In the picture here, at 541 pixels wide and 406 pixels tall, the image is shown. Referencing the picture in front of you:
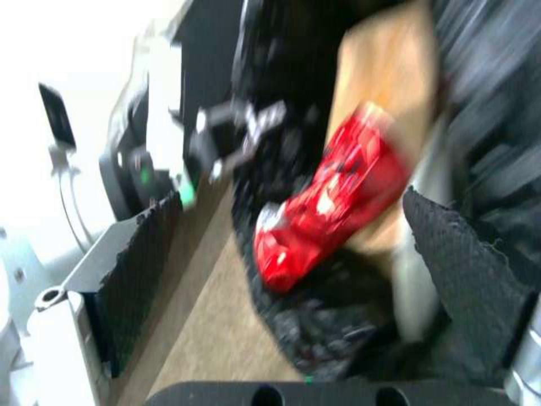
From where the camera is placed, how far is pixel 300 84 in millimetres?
268

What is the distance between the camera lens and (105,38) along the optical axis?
19.05 inches

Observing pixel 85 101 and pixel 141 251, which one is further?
pixel 85 101

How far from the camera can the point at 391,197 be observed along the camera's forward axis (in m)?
0.188

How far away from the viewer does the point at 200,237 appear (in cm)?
75.0

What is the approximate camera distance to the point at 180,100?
0.798 ft

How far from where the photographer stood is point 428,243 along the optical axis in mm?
105

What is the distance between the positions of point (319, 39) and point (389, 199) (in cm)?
14.0

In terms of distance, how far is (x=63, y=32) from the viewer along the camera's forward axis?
1.510 ft

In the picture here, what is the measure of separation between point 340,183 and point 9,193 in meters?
0.242

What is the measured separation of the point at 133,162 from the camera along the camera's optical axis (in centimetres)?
22.6

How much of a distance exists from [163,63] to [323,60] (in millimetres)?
149

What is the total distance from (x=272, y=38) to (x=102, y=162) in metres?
0.162

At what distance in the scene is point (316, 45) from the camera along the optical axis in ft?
0.856

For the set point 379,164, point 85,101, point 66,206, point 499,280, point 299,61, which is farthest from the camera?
point 85,101

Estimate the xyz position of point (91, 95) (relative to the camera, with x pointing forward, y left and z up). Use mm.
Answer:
(508, 334, 153)

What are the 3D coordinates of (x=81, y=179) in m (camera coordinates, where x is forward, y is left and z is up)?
(0.216, 0.150, 0.015)

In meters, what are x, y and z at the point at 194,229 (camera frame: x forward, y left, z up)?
(0.735, 0.203, -0.052)

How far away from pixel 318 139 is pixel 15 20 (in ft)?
1.747

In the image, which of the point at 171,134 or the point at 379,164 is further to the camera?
the point at 171,134

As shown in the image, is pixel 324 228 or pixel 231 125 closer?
pixel 324 228

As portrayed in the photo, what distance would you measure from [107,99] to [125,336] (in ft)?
1.823

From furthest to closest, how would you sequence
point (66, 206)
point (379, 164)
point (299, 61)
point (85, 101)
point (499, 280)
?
point (85, 101) → point (299, 61) → point (66, 206) → point (379, 164) → point (499, 280)
